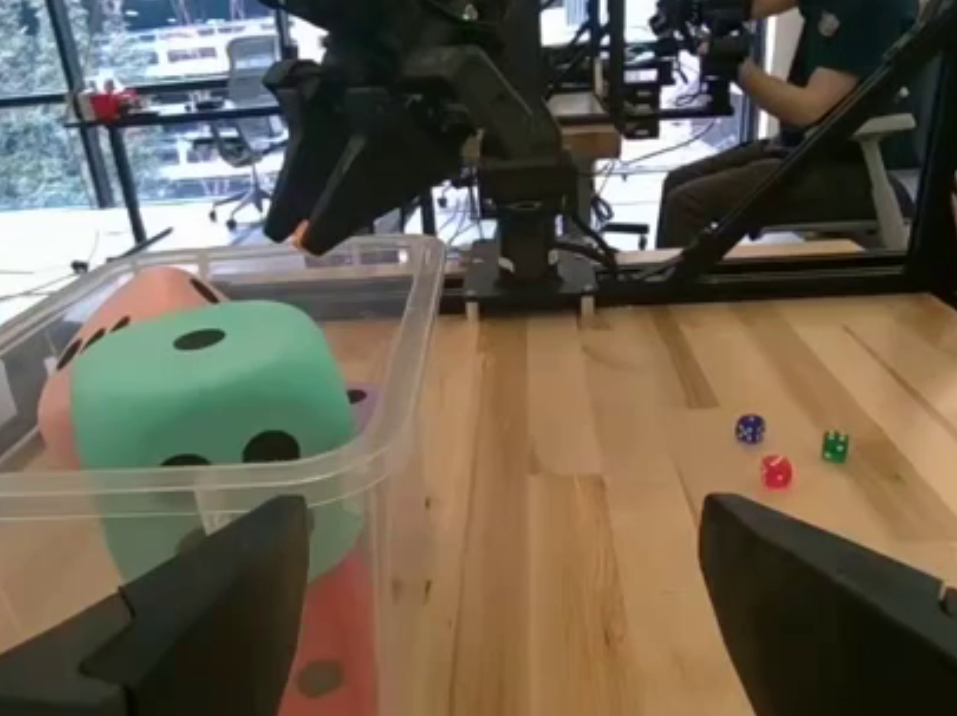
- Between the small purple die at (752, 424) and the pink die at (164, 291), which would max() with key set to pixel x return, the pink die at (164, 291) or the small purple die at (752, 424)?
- the small purple die
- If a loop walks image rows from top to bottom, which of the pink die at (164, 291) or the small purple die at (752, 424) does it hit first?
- the pink die
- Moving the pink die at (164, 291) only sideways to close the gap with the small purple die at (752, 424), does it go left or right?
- right
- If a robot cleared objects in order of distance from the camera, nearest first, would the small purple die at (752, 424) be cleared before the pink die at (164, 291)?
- no
